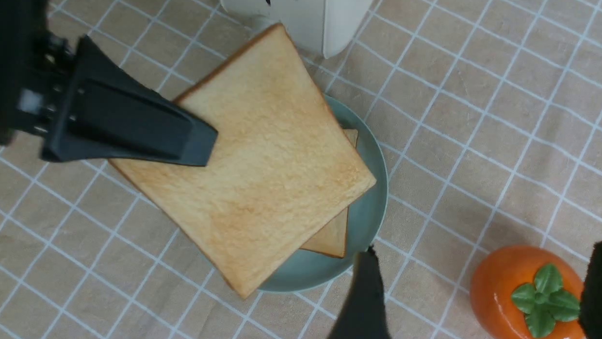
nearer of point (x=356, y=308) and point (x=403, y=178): Point (x=356, y=308).
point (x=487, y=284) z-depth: 13.1 in.
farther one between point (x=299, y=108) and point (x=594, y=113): Point (x=594, y=113).
